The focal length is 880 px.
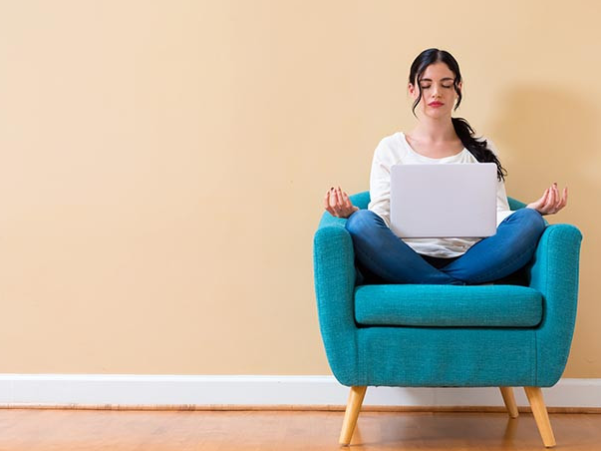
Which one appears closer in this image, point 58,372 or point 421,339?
point 421,339

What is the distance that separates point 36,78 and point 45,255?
2.17 feet

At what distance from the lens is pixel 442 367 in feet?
8.15

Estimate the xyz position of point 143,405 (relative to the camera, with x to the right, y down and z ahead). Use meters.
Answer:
(-0.57, 0.65, 3.19)

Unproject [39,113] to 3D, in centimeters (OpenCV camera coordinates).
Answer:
(-97, -42, 329)

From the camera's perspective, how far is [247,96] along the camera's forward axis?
10.7 ft

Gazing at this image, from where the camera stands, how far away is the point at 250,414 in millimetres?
3090

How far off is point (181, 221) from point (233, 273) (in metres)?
0.27

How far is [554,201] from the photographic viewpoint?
2772mm

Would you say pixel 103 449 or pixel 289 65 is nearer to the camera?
pixel 103 449

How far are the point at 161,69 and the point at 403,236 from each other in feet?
3.90

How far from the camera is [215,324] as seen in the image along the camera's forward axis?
10.7 feet

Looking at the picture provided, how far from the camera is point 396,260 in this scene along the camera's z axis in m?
2.62

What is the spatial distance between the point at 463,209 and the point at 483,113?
73 centimetres

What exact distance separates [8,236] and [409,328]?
1621mm

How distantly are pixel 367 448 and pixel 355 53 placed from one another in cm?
146

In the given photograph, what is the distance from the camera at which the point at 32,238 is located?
328 cm

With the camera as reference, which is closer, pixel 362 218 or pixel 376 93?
pixel 362 218

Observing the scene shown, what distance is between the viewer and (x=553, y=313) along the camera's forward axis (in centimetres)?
250

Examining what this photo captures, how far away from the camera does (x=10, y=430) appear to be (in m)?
2.78

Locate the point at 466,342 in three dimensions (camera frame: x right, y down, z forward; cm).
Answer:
(47, 33, 248)
